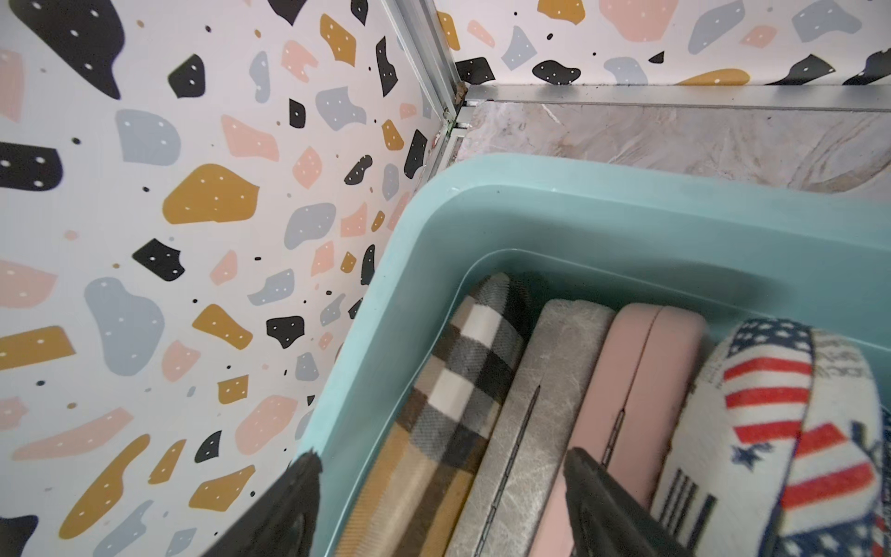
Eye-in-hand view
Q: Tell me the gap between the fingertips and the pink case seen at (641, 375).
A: approx. 7.6 centimetres
